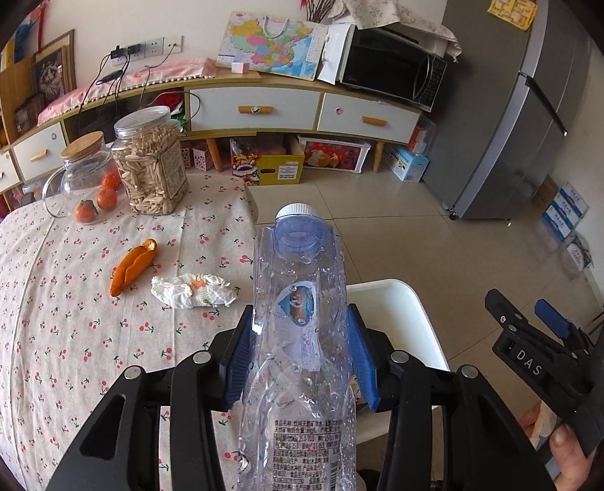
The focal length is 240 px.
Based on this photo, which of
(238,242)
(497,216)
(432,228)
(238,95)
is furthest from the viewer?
(497,216)

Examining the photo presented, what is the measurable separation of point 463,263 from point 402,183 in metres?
0.523

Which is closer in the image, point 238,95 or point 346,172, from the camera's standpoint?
point 238,95

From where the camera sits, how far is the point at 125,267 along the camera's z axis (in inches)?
9.28

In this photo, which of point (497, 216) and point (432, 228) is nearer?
point (432, 228)

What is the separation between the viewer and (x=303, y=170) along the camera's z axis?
1039 millimetres

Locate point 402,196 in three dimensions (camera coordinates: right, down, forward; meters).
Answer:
(0.479, -0.237, 1.065)

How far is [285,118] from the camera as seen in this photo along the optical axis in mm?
813

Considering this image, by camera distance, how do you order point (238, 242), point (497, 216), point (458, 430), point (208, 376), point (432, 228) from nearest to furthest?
point (458, 430)
point (208, 376)
point (238, 242)
point (432, 228)
point (497, 216)

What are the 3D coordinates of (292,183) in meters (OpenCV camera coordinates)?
(-0.037, -0.249, 0.956)

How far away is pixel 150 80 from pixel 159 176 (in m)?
0.648

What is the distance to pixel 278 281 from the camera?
4.26 inches

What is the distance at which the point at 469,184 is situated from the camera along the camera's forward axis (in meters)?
0.882

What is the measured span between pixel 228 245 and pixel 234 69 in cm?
77.3

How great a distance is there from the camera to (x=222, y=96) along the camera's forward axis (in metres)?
0.683

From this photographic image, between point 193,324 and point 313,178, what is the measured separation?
0.887 meters

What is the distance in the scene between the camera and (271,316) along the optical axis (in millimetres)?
99

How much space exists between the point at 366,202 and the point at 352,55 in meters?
0.595

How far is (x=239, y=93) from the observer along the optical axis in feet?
2.276

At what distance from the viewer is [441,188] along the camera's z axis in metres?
1.057

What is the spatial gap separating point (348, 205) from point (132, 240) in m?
0.789

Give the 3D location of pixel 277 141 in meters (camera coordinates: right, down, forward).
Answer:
(-0.109, -0.474, 1.028)
